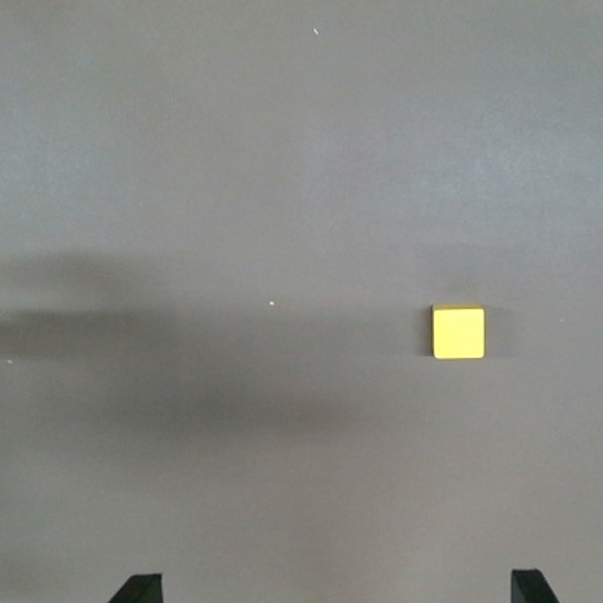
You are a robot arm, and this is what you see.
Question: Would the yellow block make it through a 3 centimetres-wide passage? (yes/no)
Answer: no

